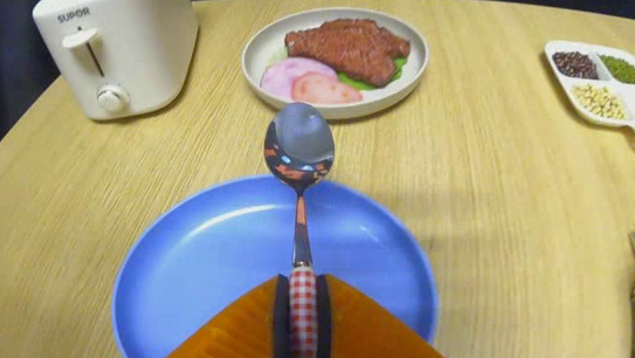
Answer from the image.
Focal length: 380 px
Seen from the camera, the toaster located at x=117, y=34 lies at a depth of 28.7 cm.
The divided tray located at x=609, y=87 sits 31.7 cm from the camera.
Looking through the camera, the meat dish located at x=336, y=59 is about 38.1 cm away.
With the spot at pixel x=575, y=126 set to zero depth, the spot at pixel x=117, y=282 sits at -9.2 cm.
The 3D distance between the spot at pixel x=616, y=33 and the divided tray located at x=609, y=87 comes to 22.6 cm.
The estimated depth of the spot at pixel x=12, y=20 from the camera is 57.9 cm.
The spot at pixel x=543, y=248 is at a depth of 24.2 cm.
